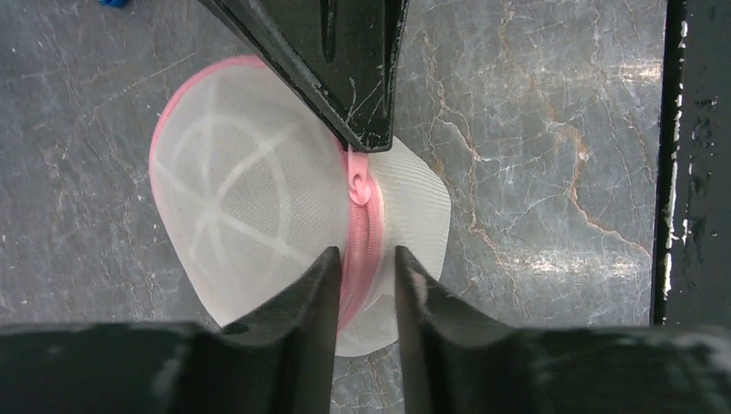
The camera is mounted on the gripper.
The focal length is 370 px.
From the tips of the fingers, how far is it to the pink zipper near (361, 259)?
0.6 centimeters
